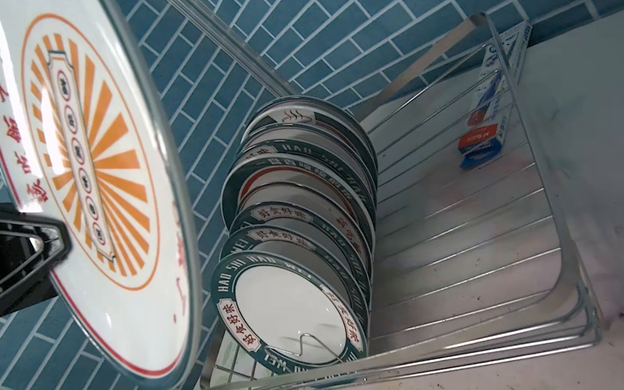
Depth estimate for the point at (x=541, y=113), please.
Maybe 39.0 centimetres.

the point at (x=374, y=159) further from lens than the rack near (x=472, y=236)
Yes.

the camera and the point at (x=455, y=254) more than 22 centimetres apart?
Yes.

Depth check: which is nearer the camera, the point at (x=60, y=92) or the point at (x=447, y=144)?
Pretty sure it's the point at (x=60, y=92).

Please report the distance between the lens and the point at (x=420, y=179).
Roughly 48.6 centimetres from the viewpoint.

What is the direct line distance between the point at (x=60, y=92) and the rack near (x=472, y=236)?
Straight line: 36.1 centimetres.

